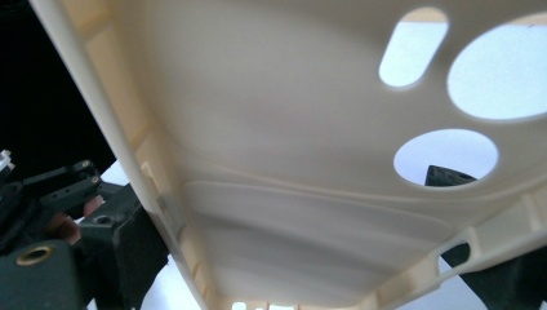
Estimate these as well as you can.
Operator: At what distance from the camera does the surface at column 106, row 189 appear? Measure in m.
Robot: around 0.27 m
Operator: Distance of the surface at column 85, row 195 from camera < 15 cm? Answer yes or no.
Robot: no
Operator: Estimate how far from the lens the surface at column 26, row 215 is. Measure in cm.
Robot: around 24 cm
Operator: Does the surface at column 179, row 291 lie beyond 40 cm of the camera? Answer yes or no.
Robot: no
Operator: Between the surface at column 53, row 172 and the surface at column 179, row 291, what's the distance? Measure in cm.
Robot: around 16 cm
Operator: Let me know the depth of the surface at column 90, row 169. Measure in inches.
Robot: around 10 in
